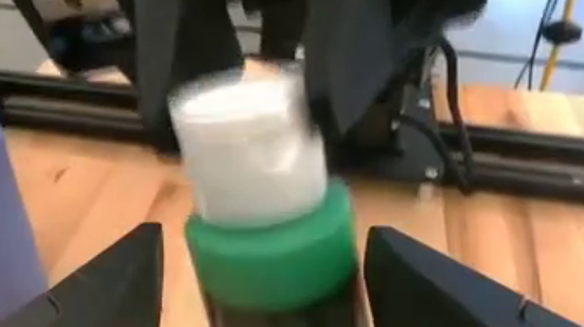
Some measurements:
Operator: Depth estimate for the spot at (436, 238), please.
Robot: ~43.7 cm
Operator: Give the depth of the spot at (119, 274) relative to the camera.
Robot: ~7.8 cm
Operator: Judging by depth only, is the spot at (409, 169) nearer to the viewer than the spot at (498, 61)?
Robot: yep
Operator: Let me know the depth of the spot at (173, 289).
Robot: ~37.5 cm
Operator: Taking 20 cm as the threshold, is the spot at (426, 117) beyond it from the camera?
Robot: yep
